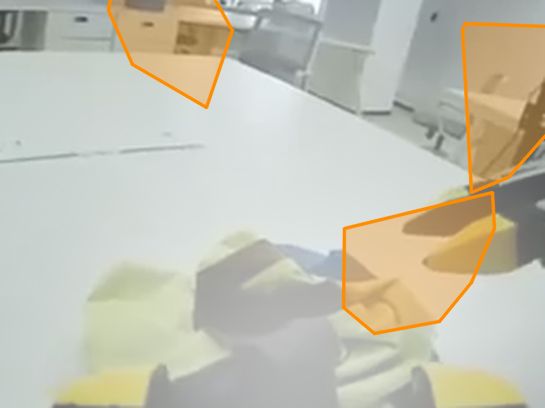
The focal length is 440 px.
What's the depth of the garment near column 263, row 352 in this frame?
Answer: ~16.7 centimetres.
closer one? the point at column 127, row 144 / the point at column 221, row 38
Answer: The point at column 127, row 144.
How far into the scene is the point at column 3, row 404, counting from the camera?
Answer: ~17.9 centimetres.
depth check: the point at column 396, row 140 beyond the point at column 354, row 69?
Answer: Nope.
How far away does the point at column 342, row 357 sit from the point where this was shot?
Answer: ~20.8 centimetres.
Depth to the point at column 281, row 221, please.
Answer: ~43.0 centimetres.
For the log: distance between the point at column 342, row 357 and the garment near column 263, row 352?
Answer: ~5.9 centimetres.
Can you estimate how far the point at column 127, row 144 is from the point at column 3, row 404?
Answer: ~37.8 centimetres.
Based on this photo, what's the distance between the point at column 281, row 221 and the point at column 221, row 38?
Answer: ~305.3 centimetres.
